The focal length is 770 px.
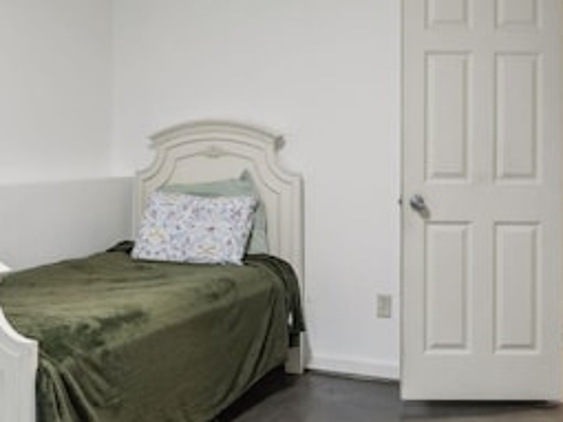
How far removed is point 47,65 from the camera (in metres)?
3.98

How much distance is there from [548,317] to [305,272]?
1.20m

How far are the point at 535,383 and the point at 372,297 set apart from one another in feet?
2.81

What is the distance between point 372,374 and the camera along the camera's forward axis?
396 cm

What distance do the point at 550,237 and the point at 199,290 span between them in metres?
1.57

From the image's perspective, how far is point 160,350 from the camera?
9.08 feet

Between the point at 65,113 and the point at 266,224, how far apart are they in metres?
1.23

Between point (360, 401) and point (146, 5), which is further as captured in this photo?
point (146, 5)

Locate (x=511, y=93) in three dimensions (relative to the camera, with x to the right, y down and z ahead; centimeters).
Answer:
(102, -53, 345)

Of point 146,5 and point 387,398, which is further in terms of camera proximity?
point 146,5

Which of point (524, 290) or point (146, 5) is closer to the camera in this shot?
point (524, 290)

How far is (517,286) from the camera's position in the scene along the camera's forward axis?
3504mm

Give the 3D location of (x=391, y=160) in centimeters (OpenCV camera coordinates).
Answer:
(55, -26, 385)

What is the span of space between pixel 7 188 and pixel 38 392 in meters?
1.59

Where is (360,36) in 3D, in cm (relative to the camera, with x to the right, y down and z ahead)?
(40, -89, 387)

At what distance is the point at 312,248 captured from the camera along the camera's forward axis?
4030 millimetres

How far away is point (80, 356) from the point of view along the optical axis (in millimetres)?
2388

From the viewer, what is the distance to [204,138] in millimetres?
4212

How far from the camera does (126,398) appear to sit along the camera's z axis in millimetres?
2582

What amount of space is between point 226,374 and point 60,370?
1063 mm

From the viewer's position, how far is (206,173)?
422 cm
